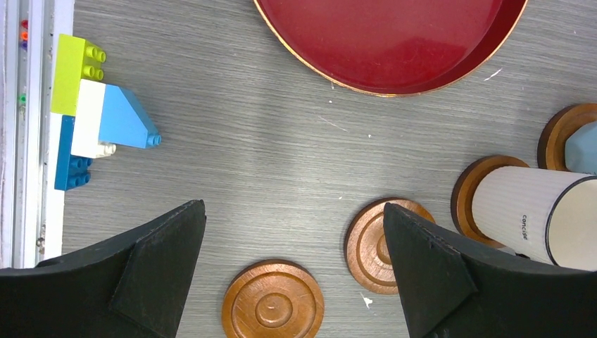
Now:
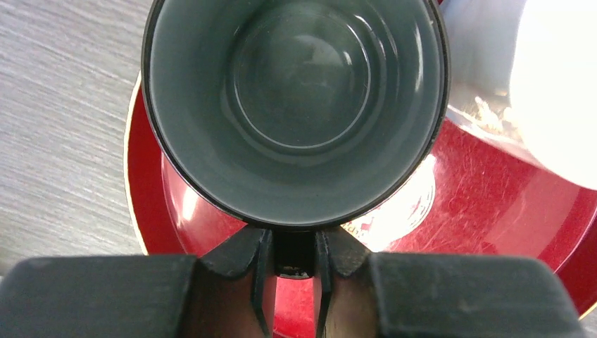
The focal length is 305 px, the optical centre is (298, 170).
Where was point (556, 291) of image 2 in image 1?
on the gripper
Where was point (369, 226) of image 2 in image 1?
out of view
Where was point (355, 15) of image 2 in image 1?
out of view
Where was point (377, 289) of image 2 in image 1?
on the gripper
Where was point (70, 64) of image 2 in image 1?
out of view
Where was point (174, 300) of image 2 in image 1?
on the gripper
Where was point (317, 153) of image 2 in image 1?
out of view
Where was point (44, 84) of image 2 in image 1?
out of view
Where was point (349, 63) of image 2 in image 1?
out of view
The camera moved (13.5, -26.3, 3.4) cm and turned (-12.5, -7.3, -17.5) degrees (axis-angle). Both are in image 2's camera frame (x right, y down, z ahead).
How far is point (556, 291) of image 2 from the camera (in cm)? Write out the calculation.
In image 1: it moves with the camera, so can't triangulate
Estimated depth ≈ 3.2 cm
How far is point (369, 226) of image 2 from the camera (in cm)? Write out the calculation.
In image 1: out of view, so can't triangulate
Estimated depth ≈ 20.3 cm
